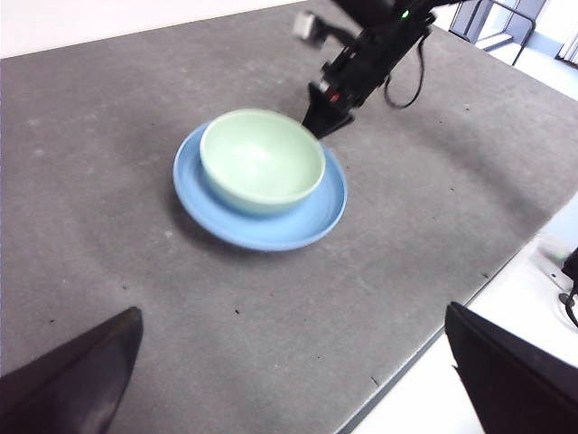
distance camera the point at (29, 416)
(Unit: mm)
About 77 millimeters.
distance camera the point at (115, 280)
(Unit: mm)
About 446 millimeters.
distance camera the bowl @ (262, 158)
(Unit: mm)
About 535 millimeters.
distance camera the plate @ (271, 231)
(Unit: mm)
About 489 millimeters.
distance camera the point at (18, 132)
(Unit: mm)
About 579 millimeters.
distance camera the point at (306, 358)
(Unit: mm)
About 418 millimeters.
